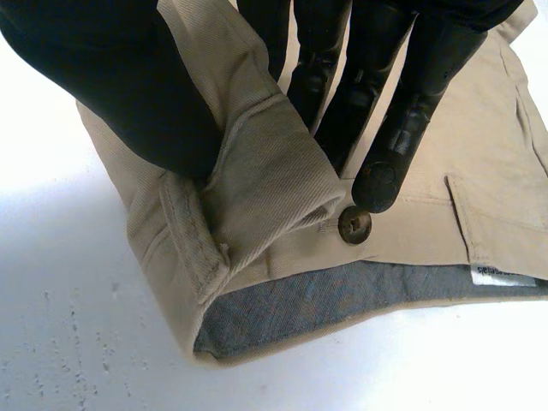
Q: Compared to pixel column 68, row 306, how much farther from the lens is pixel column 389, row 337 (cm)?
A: 5.0
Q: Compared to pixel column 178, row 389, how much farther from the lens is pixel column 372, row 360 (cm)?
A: 3.7
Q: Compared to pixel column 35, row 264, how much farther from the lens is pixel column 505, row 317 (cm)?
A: 9.1
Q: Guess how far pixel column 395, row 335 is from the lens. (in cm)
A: 16.9
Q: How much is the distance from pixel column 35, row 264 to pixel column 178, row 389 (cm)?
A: 6.7
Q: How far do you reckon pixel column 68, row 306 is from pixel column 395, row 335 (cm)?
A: 14.6
